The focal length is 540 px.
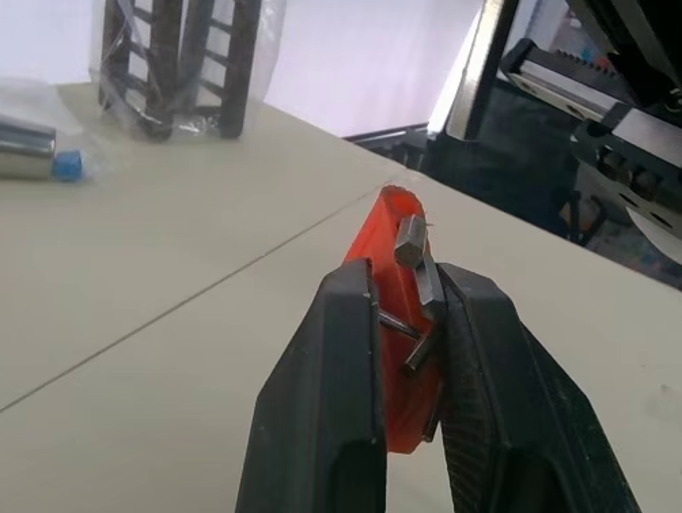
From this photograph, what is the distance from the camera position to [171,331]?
324 millimetres

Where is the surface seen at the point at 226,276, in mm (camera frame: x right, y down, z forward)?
(-82, 15, 388)

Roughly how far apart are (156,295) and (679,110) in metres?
0.312

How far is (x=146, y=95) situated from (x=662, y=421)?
53.3 centimetres

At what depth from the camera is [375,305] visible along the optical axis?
0.077m

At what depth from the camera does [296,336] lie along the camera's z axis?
3.01 inches

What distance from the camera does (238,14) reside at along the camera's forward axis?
1.730 ft

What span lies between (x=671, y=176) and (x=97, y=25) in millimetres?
561

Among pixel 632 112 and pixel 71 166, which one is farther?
pixel 71 166

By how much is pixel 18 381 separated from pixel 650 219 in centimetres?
28.1

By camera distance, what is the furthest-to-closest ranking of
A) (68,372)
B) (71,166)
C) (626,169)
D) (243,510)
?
(71,166) > (68,372) > (626,169) > (243,510)

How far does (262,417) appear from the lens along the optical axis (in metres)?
0.068

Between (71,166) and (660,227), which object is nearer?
(660,227)

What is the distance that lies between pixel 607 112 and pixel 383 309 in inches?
2.96

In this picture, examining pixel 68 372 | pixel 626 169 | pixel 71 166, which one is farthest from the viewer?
pixel 71 166

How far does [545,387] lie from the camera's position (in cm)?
6.6

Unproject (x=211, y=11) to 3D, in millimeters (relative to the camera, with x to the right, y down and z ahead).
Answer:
(-127, -241, 517)

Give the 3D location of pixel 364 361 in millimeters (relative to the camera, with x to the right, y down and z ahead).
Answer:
(3, 13, 66)

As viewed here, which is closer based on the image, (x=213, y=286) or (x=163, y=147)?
(x=213, y=286)

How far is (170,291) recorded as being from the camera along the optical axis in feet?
1.169

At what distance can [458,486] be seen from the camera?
0.070m

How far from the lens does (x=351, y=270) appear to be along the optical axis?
0.289 feet

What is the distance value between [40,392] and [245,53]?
40.5cm
